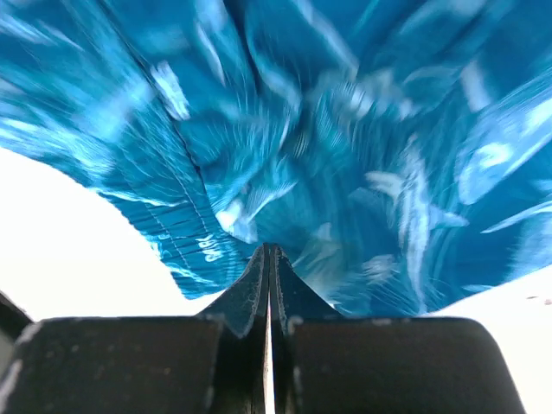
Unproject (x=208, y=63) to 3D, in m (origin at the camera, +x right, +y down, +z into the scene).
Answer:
(-0.030, -0.063, 0.149)

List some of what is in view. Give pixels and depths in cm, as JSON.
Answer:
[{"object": "printed cloth", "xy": [345, 130], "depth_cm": 16.8}]

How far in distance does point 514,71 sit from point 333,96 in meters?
0.079

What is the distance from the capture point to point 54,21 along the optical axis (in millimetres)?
139

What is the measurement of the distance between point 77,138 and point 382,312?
0.192 meters

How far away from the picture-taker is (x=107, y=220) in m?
0.188

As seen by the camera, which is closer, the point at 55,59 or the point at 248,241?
the point at 55,59

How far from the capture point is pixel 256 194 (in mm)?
181

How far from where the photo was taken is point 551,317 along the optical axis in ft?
0.771

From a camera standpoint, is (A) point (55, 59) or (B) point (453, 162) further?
(B) point (453, 162)

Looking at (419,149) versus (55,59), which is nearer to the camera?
(55,59)

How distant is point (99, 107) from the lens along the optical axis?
15.7 centimetres

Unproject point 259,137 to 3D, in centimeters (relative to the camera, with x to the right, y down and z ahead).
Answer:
(-0.8, -3.4, 16.7)

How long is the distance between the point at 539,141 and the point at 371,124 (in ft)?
0.274

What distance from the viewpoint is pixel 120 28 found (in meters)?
0.140

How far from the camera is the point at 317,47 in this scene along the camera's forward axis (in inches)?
5.79

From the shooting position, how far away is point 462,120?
0.535 ft

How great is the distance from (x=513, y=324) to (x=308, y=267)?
16.1 centimetres
